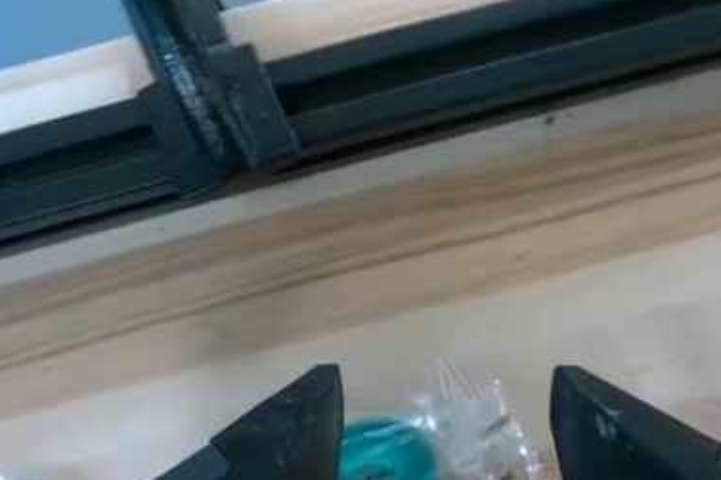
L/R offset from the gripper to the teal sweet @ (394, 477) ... Left 1.1 cm
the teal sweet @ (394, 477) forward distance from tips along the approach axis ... 1.3 cm
